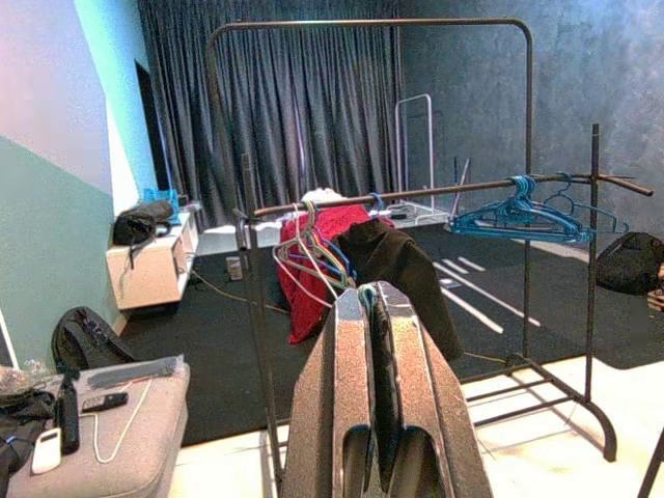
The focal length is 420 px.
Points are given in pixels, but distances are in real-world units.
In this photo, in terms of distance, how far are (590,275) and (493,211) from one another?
12.87 inches

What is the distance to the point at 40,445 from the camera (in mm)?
874

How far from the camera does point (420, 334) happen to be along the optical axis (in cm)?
8.2

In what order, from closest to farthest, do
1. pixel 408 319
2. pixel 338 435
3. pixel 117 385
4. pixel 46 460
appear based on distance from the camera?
1. pixel 338 435
2. pixel 408 319
3. pixel 46 460
4. pixel 117 385

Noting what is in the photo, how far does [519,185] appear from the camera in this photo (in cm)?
108.9

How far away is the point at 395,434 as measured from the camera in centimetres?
6.7

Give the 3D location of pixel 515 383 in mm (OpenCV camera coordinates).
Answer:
(627, 476, 1433)

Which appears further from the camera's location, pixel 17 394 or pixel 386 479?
pixel 17 394

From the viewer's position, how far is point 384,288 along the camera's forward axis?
0.101m

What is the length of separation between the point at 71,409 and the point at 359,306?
44.68 inches

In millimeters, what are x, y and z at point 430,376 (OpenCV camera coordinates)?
(17, 23, 73)

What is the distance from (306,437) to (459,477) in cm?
2.3

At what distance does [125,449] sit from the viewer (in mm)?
879

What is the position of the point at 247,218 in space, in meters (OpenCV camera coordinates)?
(-0.189, -0.060, 0.915)

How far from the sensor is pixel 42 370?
0.976 m

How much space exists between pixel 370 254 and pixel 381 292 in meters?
0.875

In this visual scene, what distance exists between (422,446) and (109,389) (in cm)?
123.2

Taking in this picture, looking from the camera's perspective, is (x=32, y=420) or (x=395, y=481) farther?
(x=32, y=420)

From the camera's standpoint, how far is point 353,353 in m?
0.075

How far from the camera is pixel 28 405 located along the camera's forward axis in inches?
36.29

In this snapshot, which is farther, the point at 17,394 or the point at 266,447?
the point at 266,447

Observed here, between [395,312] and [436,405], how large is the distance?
0.022 metres

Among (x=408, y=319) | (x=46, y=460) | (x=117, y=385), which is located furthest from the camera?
(x=117, y=385)
